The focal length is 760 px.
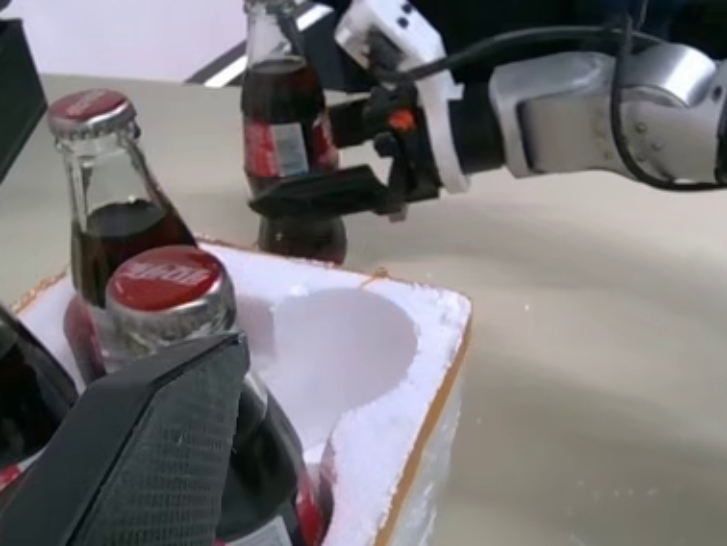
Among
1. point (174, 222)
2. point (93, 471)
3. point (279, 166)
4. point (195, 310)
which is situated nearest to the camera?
point (93, 471)

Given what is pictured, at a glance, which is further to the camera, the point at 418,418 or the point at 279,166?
the point at 279,166

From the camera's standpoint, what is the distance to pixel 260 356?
1.041 feet

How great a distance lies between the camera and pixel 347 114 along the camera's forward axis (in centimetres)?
45.3

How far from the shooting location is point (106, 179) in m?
0.278

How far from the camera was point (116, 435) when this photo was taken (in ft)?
0.231

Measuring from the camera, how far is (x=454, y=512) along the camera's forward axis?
1.087 ft

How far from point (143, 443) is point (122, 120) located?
22.1 centimetres

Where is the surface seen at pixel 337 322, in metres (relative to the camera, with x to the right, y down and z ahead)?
(-0.010, 0.020, 0.308)

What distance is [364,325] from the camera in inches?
11.96

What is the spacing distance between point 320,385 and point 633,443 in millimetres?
160

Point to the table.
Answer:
[593, 281]

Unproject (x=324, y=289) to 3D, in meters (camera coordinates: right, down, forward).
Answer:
(-0.016, 0.007, 0.314)

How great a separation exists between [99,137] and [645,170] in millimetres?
247

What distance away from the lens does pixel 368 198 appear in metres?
0.430

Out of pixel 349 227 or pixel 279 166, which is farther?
pixel 349 227

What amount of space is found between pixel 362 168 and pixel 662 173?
0.162 m

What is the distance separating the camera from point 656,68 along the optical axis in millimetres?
348
